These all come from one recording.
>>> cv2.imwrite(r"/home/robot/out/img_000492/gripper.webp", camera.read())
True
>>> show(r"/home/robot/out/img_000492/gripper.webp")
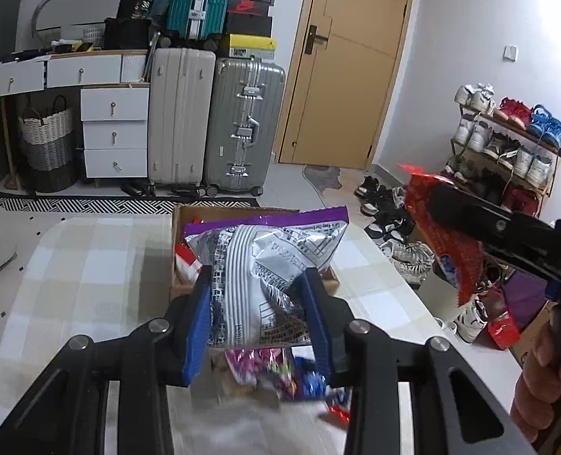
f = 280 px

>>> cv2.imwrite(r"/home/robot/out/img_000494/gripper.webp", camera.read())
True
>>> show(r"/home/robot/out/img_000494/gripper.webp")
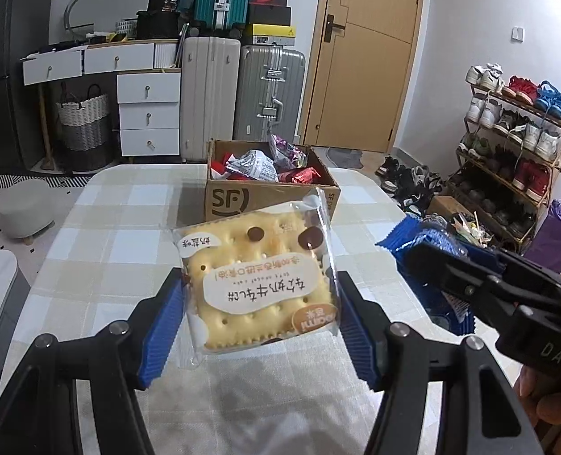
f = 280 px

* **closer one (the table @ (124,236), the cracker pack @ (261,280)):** cracker pack
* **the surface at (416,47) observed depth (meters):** 2.4
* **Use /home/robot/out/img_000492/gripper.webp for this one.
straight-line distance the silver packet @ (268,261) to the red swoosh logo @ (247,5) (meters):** 1.8
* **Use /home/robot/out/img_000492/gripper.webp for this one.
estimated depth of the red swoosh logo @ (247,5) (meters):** 1.2
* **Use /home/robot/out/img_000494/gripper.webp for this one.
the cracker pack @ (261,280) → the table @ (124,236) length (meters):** 0.5
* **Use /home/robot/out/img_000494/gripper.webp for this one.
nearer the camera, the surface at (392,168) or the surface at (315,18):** surface at (315,18)
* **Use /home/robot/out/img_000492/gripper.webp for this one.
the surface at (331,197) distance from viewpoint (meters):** 2.3
